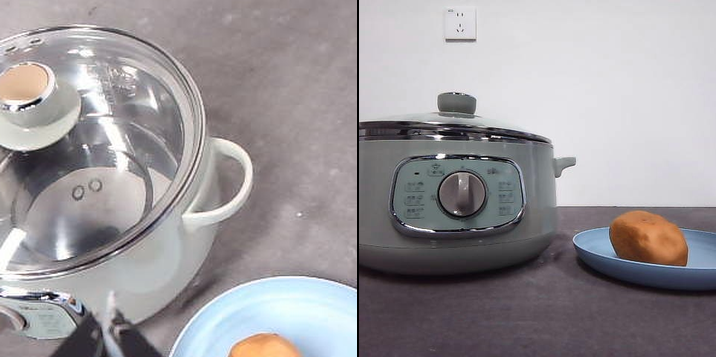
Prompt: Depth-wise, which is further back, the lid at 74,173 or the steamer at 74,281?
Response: It would be the lid.

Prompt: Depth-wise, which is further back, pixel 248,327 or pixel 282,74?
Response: It would be pixel 282,74.

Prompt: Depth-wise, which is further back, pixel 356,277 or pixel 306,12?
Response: It would be pixel 306,12.

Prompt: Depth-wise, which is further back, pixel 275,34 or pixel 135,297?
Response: It would be pixel 275,34.

